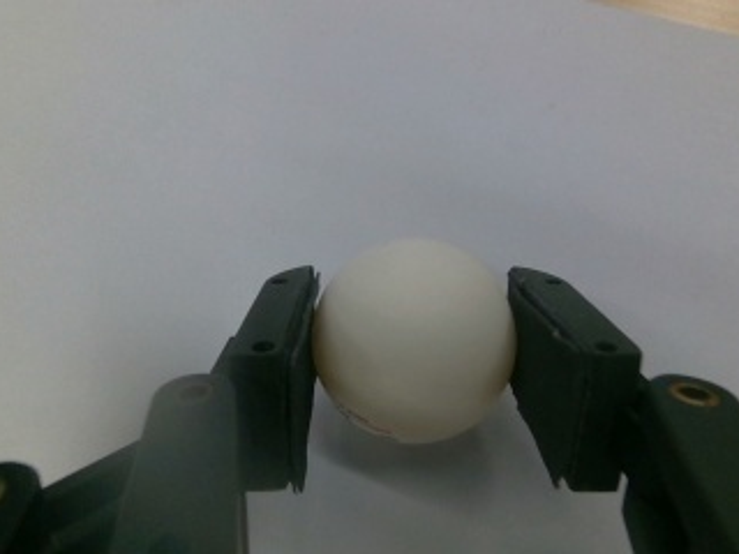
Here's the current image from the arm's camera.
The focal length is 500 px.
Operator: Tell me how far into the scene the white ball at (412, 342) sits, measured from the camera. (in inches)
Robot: The camera is 3 inches from the white ball at (412, 342).
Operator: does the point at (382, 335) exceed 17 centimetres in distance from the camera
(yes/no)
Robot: No.
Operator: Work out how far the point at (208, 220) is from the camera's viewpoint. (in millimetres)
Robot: About 146 millimetres.
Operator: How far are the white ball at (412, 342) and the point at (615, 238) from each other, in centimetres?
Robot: About 10 centimetres, straight-line.
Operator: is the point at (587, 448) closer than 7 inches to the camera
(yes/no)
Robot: Yes.
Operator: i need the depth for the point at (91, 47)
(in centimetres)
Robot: Maybe 20 centimetres.
